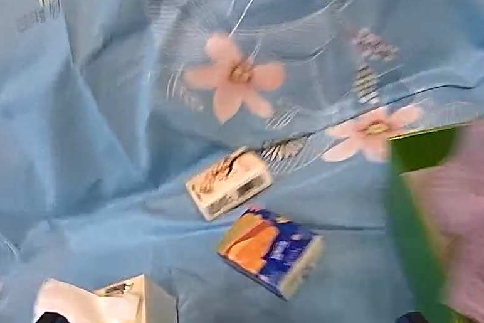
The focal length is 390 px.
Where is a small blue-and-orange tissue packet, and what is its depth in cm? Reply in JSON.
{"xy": [273, 251], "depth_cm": 27.9}
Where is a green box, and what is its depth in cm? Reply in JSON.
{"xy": [422, 234], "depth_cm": 18.5}
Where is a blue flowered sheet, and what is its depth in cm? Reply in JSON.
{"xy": [47, 79], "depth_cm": 34.5}
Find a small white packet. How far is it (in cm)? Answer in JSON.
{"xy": [229, 184], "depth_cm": 36.0}
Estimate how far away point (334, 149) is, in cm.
35.9
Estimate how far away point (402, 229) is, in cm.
23.5
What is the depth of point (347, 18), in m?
0.324
